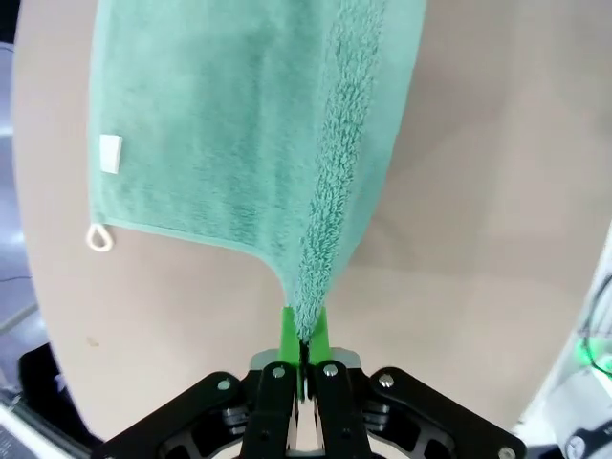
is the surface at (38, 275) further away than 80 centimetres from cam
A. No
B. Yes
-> A
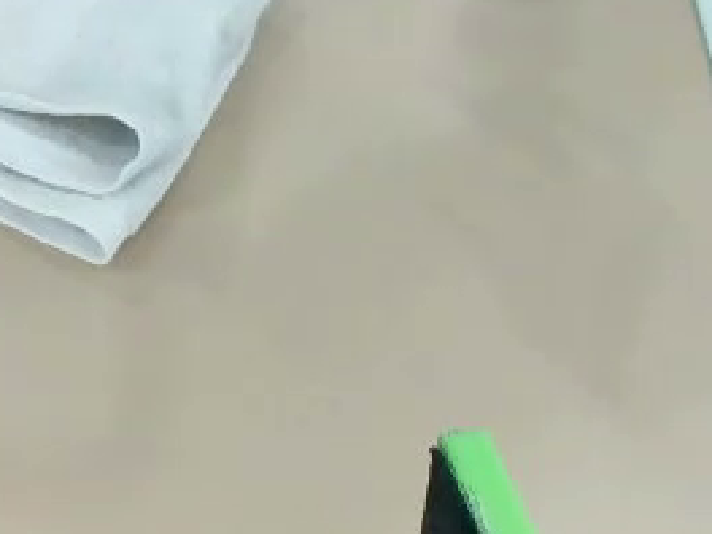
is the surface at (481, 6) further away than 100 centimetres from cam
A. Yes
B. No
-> B
